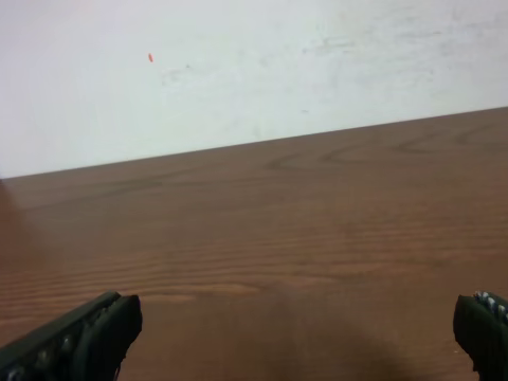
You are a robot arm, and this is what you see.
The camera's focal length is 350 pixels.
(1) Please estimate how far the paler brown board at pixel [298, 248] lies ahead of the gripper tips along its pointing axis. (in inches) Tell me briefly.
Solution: 9.1 inches forward.
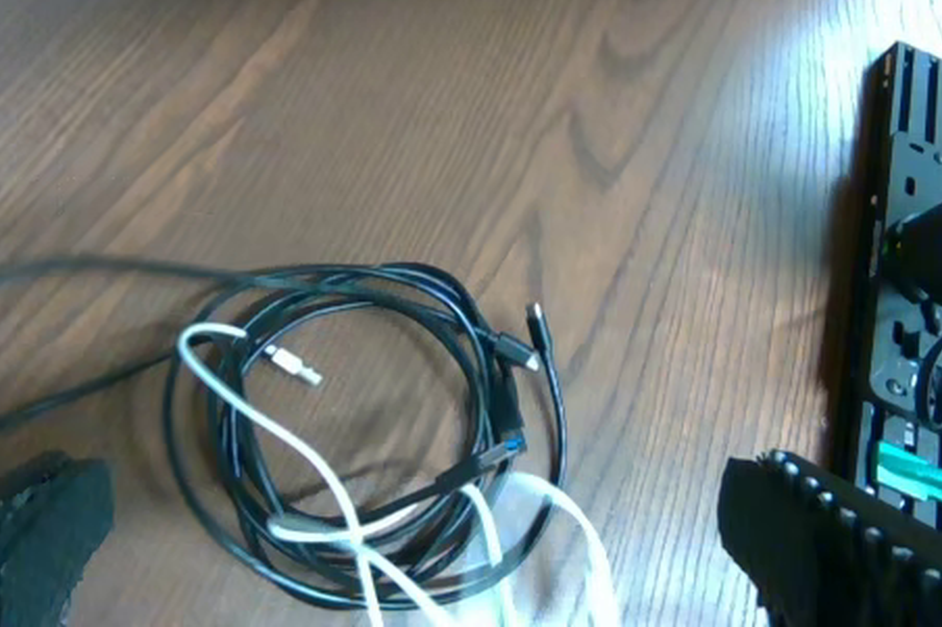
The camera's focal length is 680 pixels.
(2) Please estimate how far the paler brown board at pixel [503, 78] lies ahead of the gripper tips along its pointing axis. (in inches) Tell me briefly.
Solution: 15.4 inches forward.
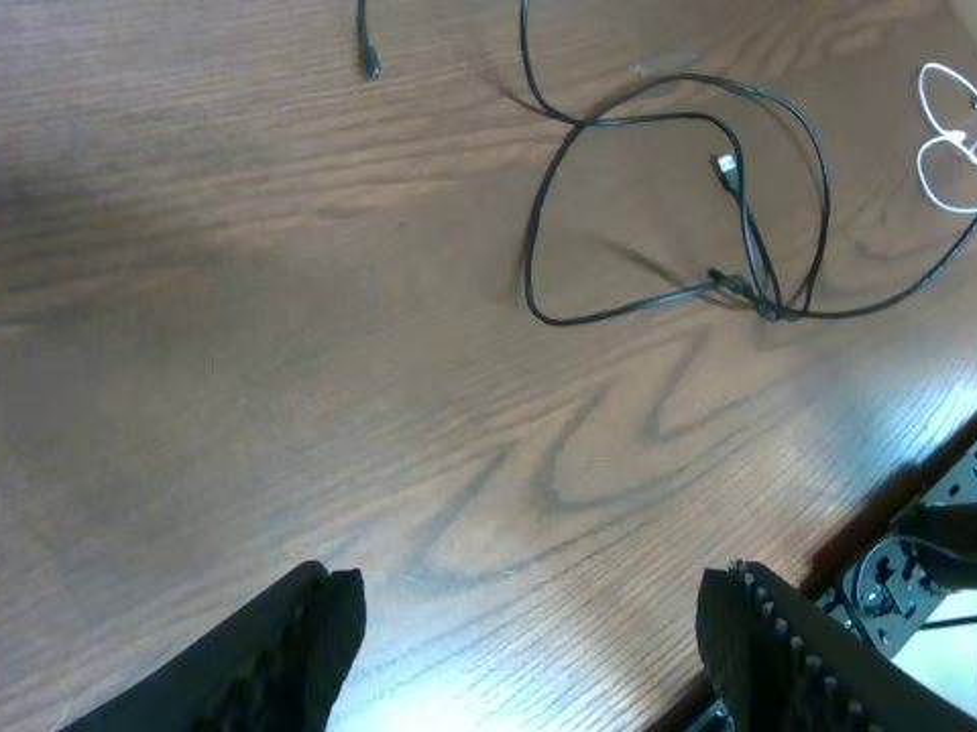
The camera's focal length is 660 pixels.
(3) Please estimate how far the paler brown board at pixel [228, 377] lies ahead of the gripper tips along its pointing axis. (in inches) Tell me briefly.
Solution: 10.6 inches forward.
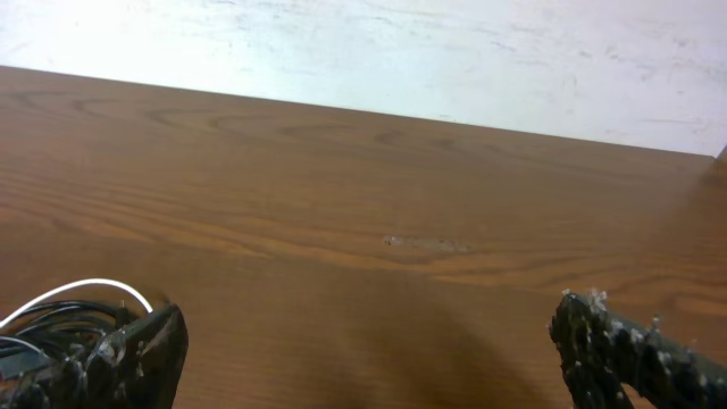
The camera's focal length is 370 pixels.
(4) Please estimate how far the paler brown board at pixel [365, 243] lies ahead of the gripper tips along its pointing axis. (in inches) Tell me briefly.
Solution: 9.2 inches forward.
